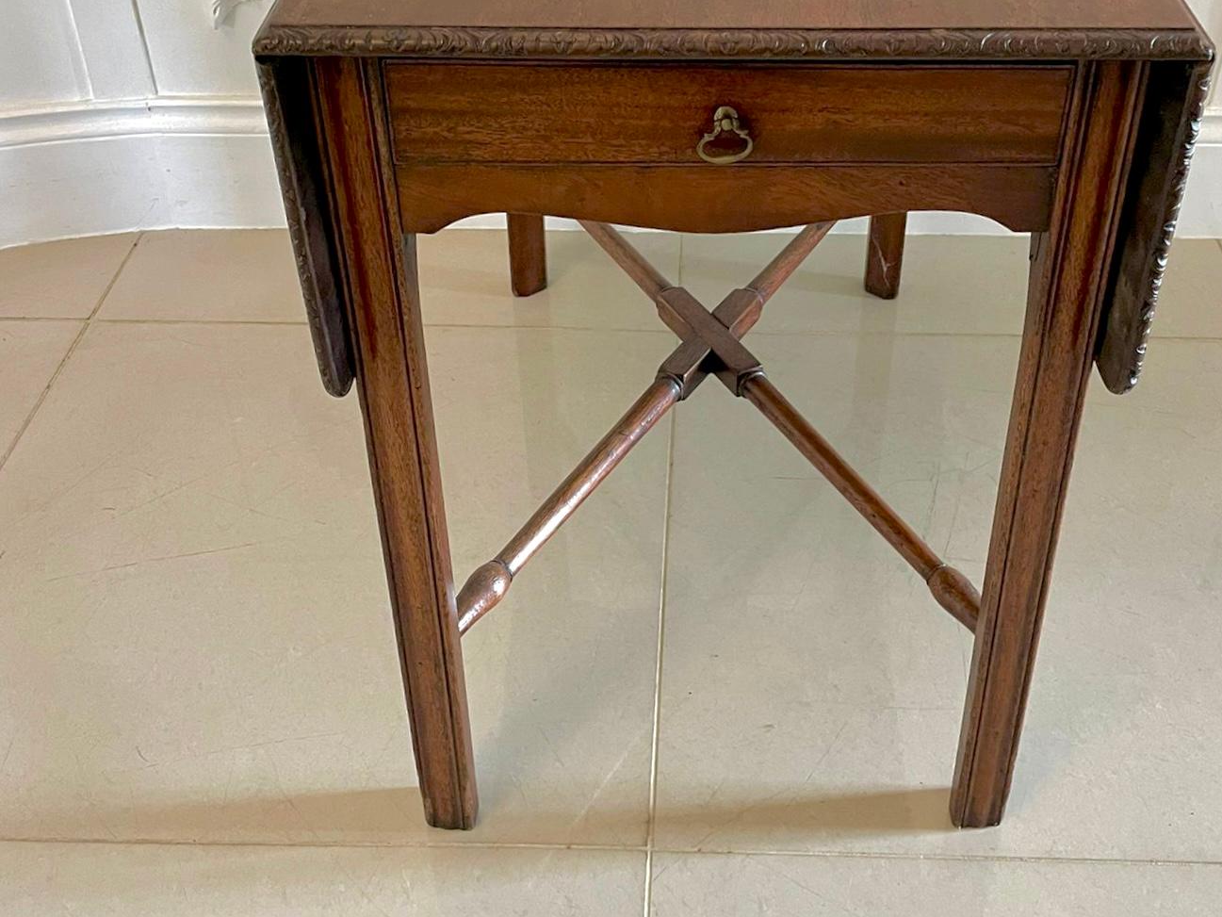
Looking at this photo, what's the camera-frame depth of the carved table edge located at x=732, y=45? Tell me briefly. Its depth is about 112 cm.
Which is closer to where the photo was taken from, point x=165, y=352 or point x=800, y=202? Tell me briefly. I'd say point x=800, y=202.
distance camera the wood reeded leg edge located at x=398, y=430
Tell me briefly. 130 cm.
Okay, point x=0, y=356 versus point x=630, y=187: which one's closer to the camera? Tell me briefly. Point x=630, y=187 is the nearer one.
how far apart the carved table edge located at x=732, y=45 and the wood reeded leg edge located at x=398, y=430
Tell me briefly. Somewhere around 36 cm.
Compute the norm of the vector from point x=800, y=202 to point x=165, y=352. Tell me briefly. They're about 95 cm apart.
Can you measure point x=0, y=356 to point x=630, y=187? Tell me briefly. Close to 99 cm.
